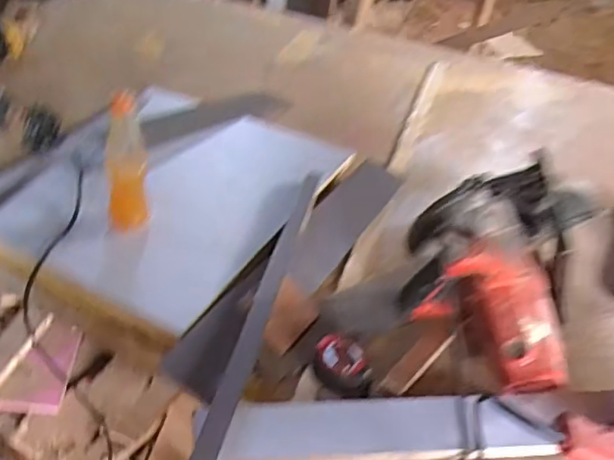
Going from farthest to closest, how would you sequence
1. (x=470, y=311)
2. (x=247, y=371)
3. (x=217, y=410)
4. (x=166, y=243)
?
(x=166, y=243) > (x=470, y=311) > (x=247, y=371) > (x=217, y=410)

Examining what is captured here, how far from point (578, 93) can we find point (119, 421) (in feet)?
4.28

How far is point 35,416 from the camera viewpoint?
1376mm

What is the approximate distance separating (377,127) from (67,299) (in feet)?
2.37

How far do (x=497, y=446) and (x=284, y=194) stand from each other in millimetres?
476

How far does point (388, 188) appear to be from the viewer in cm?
105.0

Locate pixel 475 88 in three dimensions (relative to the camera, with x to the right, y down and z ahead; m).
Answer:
(0.366, -0.314, 1.436)

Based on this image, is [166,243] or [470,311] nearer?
[470,311]

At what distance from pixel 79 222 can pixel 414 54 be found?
1.05m

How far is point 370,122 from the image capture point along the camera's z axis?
1.25 m

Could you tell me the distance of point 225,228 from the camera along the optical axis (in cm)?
93.4

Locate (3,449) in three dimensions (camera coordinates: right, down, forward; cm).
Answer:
(-79.6, 57.8, 139.3)

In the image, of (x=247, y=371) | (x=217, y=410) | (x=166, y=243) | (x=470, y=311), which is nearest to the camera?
(x=217, y=410)

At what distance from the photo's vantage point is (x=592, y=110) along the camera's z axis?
1.40m

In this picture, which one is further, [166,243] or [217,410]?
[166,243]

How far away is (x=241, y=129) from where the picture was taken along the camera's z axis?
1.15m

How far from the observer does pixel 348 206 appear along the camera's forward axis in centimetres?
98.9

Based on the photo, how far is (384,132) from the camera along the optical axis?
122.3 cm

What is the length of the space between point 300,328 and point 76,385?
0.90 m

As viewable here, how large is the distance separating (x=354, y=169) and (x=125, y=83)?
0.59 m

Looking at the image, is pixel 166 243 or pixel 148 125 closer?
pixel 166 243

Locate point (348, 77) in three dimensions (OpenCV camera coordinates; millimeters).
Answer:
(88, -358, 1454)

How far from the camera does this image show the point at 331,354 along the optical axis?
2.276 feet
